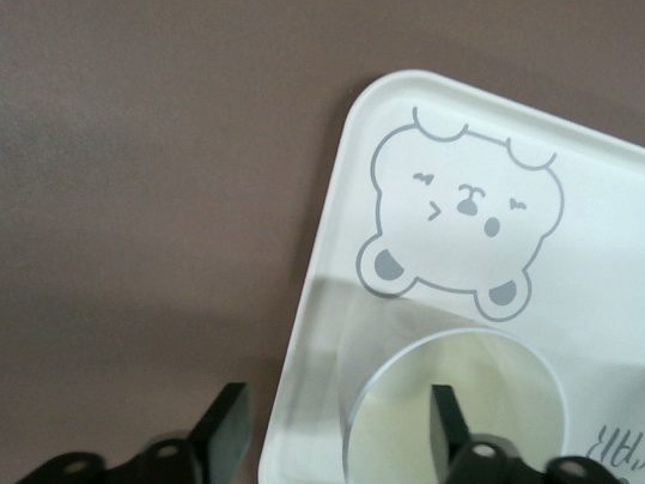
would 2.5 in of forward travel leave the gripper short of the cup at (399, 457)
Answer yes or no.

no

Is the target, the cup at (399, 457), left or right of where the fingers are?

right

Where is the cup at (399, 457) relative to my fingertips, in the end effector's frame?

right 1.0 in / down 1.5 in / forward 1.7 in

